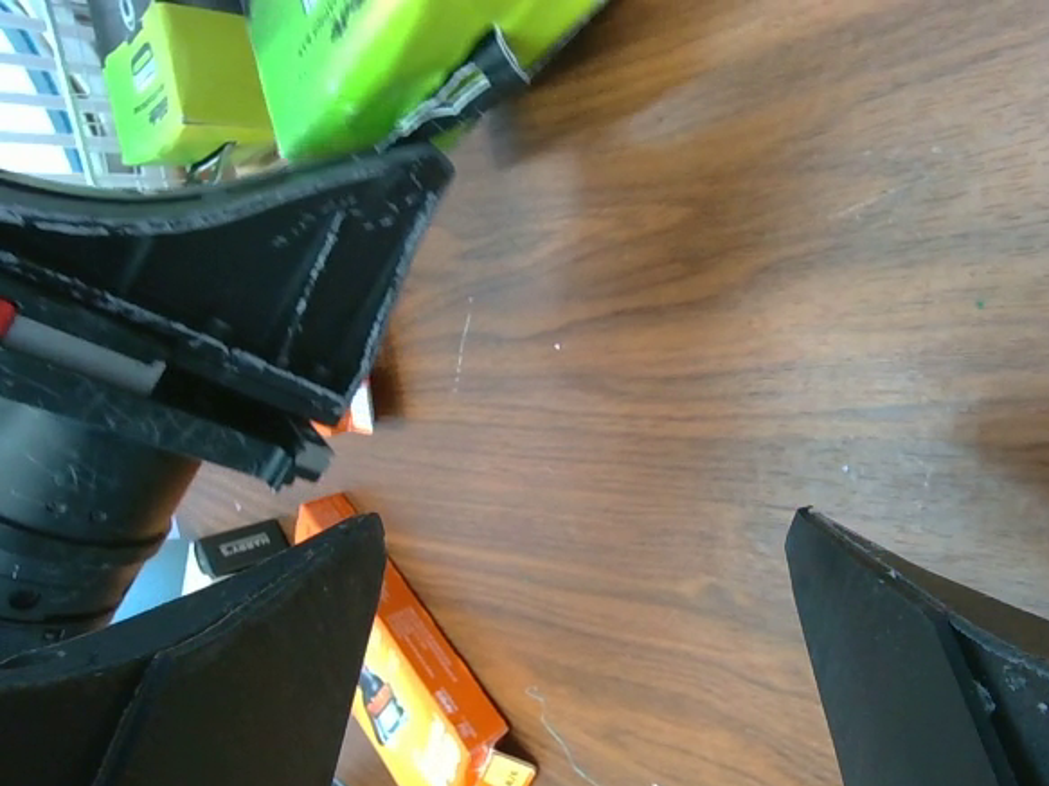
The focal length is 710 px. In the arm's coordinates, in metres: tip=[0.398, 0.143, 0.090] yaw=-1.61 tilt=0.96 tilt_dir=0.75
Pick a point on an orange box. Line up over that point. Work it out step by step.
Orange box: at (421, 709)
Going straight down, the gripper lands at: (778, 456)
Offset right in the picture ≈ -0.181 m
Offset up in the picture ≈ -0.167 m
Picture right, in the arm's axes = (cos(yaw), sin(yaw)) = (cos(-1.61), sin(-1.61)) = (-0.039, -0.999)
Picture up, in the arm's axes = (-sin(yaw), cos(yaw)) = (0.999, -0.039)
Move = offset right × picture right + offset up × picture up = -0.181 × (-0.039, -0.999) + (-0.167) × (0.999, -0.039) = (-0.160, 0.187) m
Goal = tip + move = (0.398, 0.143) + (-0.160, 0.187) = (0.238, 0.330) m
Distance to move = √((-0.160)² + 0.187²) = 0.246 m
Lined up to begin with (within 0.02 m)? 0.246 ≥ 0.02, so no
